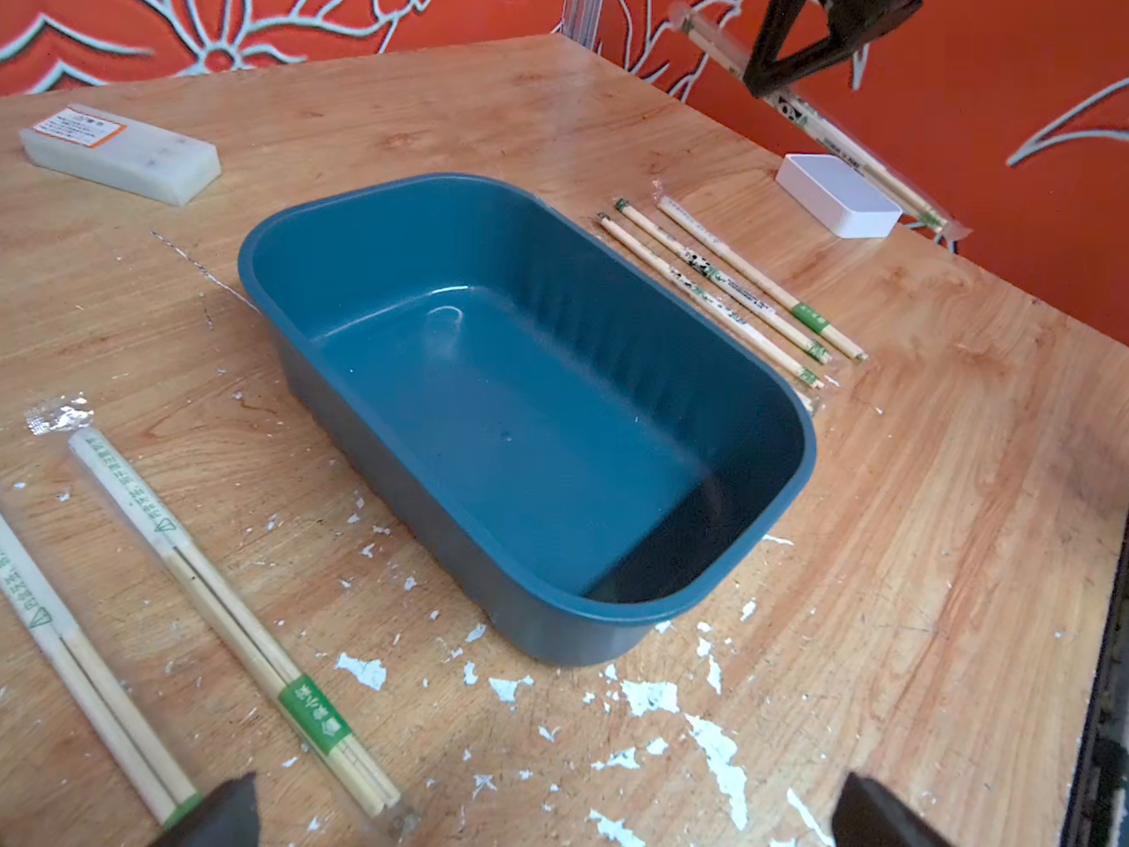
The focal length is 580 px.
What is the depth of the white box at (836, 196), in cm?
53.4
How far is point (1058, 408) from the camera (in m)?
0.42
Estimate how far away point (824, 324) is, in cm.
41.7
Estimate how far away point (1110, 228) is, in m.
0.53
